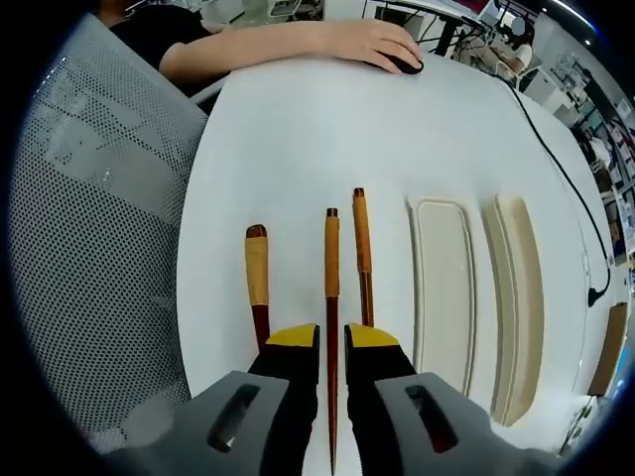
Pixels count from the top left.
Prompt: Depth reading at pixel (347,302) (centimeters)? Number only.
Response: 13.3

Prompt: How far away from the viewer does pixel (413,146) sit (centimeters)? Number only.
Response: 17.7

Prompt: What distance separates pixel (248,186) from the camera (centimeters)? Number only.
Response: 15.8

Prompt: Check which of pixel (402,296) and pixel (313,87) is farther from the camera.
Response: pixel (313,87)

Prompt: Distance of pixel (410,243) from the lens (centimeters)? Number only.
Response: 14.7

